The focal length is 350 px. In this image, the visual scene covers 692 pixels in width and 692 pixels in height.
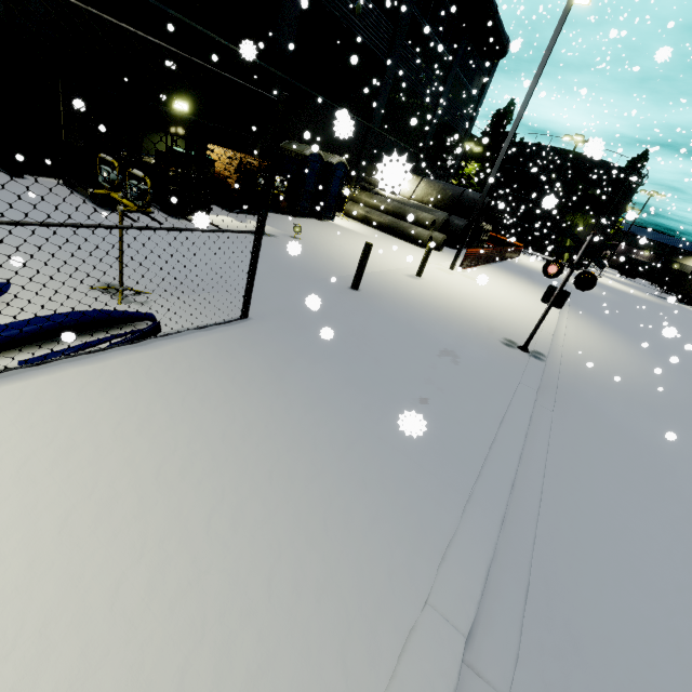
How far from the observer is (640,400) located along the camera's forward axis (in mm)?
8547

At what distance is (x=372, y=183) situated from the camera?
2367 cm

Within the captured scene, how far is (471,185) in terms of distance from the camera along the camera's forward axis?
4925 centimetres

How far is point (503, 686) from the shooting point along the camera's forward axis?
7.84 ft

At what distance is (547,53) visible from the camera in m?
11.8

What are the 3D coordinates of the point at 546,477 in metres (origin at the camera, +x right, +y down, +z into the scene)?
(2.73, 1.79, 4.71)

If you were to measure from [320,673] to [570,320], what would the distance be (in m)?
16.2

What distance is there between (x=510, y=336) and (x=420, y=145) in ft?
67.0

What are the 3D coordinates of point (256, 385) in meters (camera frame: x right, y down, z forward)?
(-1.07, 0.47, 4.15)

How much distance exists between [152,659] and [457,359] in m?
5.96

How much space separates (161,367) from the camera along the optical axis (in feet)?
12.9

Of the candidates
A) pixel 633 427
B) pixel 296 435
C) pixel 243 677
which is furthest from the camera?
pixel 633 427

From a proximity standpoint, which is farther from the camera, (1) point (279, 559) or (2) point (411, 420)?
(1) point (279, 559)

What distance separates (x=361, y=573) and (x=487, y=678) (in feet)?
3.53

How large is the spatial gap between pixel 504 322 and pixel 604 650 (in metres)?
8.27

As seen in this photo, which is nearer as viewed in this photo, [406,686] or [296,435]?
[406,686]

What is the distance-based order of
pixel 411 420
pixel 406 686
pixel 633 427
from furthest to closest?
pixel 633 427, pixel 406 686, pixel 411 420

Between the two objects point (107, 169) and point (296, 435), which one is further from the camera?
point (107, 169)

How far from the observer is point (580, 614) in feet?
10.2

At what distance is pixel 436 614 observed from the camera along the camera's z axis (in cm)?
245

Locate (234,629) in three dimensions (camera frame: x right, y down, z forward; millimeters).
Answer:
(-669, 1697, 2068)

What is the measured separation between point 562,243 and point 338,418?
2086 inches

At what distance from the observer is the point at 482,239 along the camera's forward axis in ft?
101
